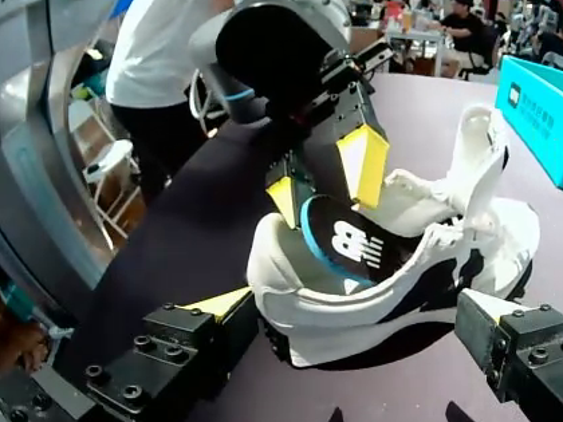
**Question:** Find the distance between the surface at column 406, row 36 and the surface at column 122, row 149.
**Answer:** 237.6 cm

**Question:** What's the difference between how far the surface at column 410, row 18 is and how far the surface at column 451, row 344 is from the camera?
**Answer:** 173.2 cm

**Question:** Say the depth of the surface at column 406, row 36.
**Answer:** 196.1 cm

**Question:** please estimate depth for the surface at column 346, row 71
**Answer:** 16.7 cm

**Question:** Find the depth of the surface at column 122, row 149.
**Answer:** 144.8 cm

